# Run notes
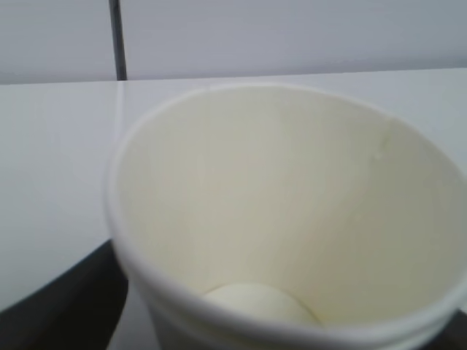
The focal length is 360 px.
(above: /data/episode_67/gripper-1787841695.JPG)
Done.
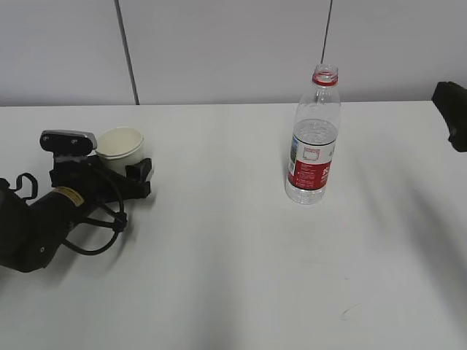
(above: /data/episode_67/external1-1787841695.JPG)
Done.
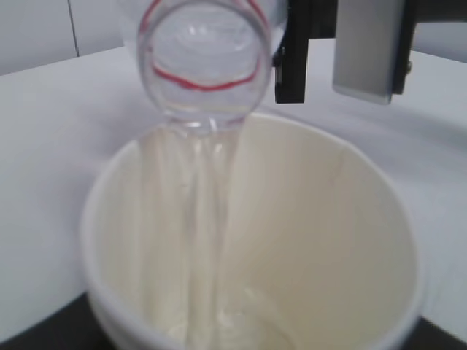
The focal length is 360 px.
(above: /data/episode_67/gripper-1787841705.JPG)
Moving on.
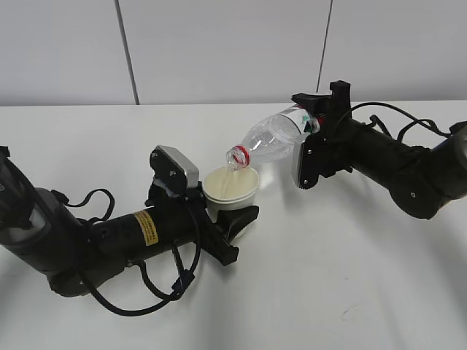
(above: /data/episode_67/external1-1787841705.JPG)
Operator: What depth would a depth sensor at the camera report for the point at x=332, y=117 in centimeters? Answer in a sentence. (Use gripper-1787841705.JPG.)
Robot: The estimated depth of the point at x=332, y=117 from the camera is 33.3 centimetres.
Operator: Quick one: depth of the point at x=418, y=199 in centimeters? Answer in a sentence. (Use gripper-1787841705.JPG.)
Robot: The camera is separated from the point at x=418, y=199 by 23.7 centimetres.
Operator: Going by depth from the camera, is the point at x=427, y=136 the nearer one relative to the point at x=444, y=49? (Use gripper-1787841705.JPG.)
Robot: Yes.
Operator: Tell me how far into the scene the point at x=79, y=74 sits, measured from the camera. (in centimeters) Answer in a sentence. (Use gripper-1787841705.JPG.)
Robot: The point at x=79, y=74 has a depth from the camera of 36.9 centimetres.
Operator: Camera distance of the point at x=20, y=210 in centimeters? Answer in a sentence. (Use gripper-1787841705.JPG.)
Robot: Seen from the camera, the point at x=20, y=210 lies at a depth of 19.7 centimetres.
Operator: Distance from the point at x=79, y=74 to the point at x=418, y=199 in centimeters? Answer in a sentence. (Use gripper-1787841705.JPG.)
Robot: Between the point at x=418, y=199 and the point at x=79, y=74, the distance is 32.8 centimetres.
